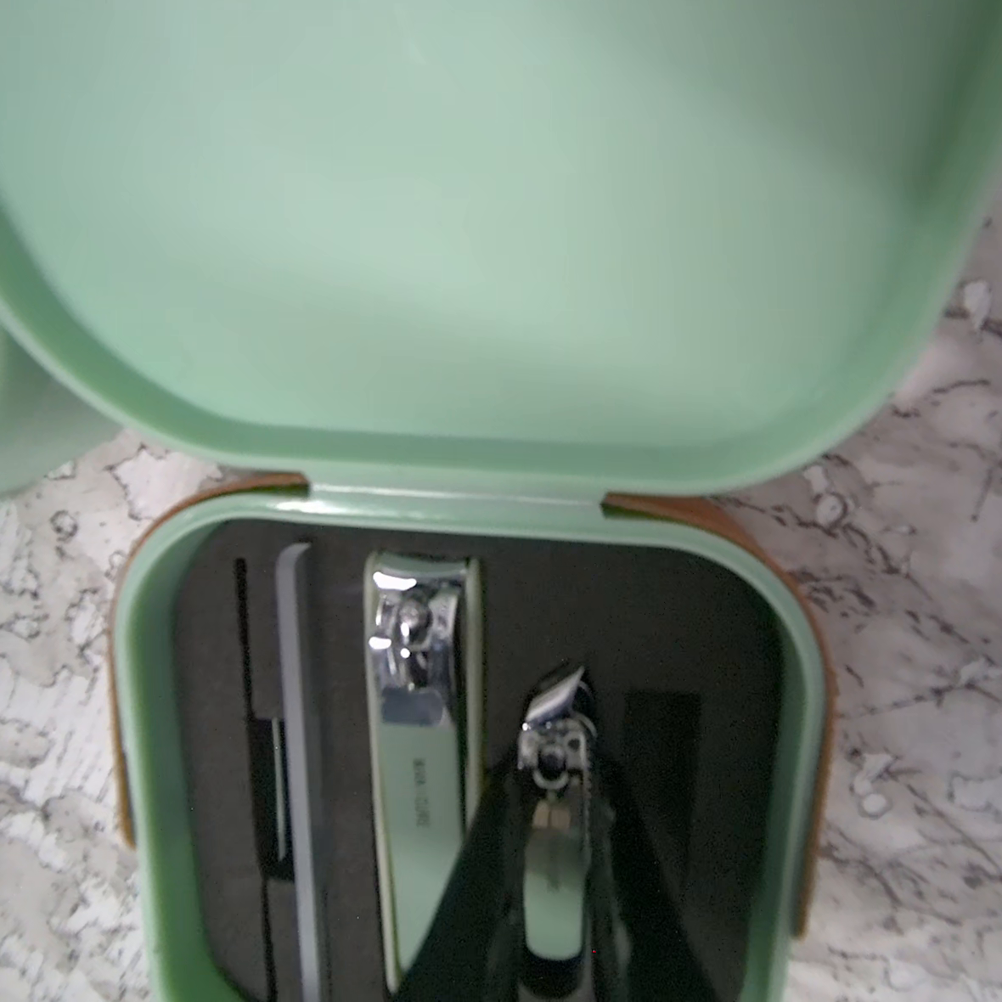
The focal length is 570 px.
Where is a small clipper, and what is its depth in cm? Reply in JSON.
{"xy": [421, 593], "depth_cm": 8.6}
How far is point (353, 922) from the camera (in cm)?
10.1
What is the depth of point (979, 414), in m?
0.092
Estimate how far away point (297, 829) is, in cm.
9.8
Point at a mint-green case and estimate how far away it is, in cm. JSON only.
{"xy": [489, 253], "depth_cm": 5.4}
